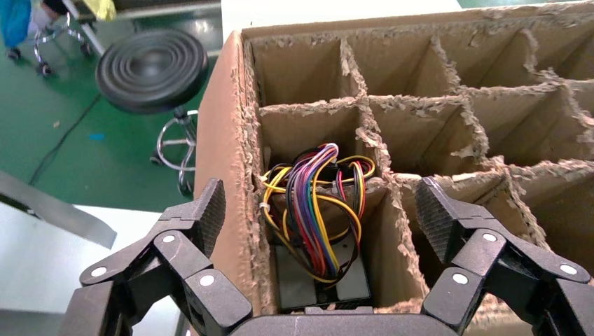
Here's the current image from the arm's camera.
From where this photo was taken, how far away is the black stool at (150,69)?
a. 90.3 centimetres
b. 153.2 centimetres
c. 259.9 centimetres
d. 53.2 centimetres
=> a
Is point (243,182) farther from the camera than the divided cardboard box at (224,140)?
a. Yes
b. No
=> b
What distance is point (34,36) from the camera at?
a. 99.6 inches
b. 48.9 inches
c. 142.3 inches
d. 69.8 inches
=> d
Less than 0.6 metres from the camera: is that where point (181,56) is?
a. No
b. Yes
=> a
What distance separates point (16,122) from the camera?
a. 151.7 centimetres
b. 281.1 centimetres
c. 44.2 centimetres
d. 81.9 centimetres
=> a
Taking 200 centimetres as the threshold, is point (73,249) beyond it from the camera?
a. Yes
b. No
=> b
